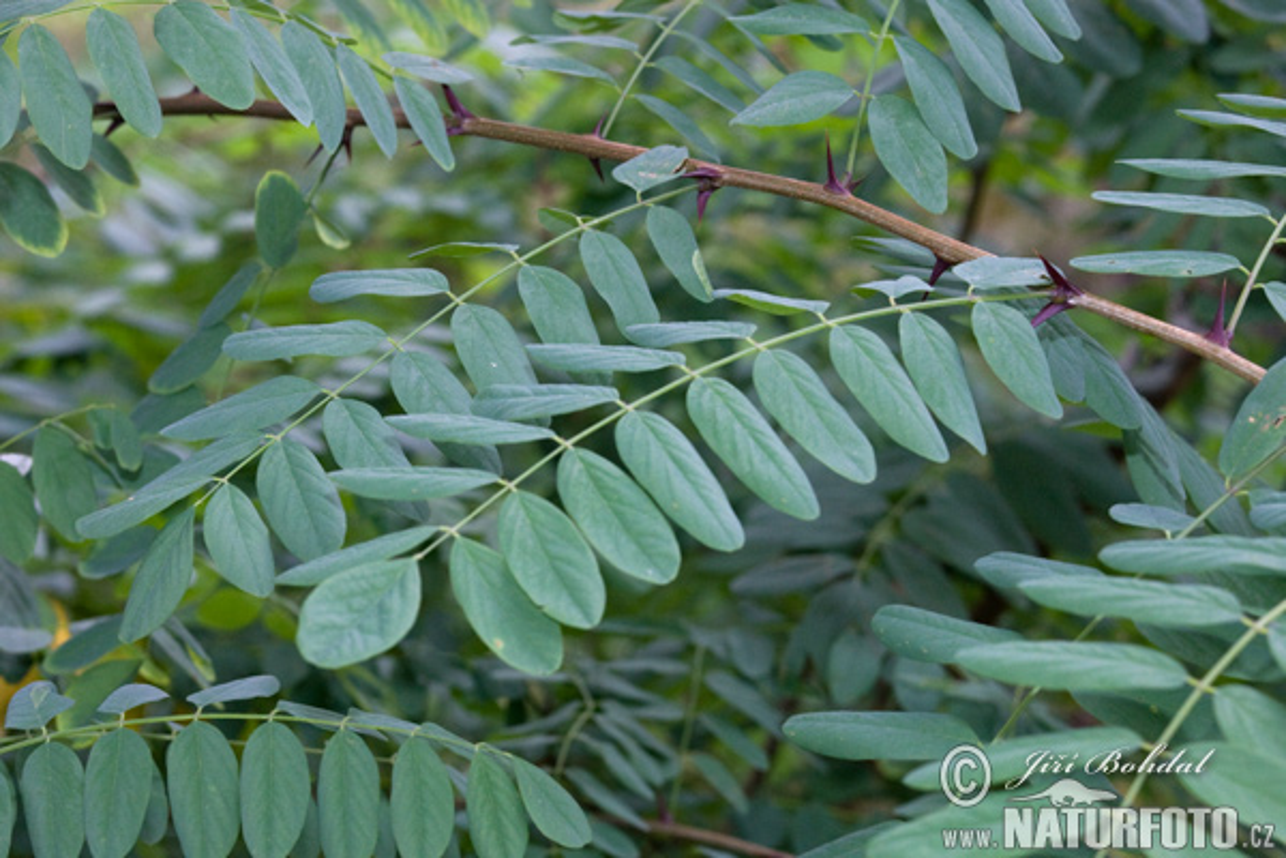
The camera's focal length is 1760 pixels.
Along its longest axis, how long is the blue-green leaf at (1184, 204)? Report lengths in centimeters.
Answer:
Around 3.8cm
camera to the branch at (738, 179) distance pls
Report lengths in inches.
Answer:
Around 15.8in
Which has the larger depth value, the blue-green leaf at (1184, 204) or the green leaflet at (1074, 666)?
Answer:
The blue-green leaf
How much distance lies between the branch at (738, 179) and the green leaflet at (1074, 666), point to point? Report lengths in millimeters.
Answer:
Around 150mm
